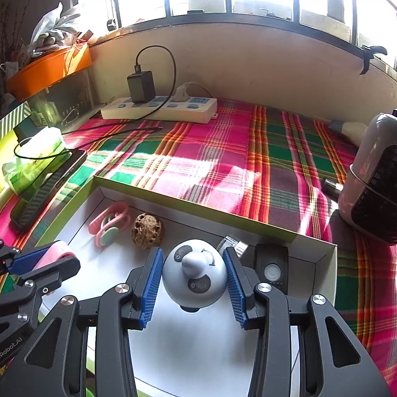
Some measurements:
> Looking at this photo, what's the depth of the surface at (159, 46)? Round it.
The depth is 27cm.
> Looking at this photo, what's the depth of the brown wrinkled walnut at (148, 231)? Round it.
The depth is 14cm.
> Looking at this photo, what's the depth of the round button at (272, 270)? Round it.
The depth is 12cm.
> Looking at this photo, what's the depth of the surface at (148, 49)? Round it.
The depth is 33cm.
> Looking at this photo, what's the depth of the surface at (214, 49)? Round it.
The depth is 31cm.
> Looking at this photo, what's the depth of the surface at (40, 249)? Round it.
The depth is 11cm.
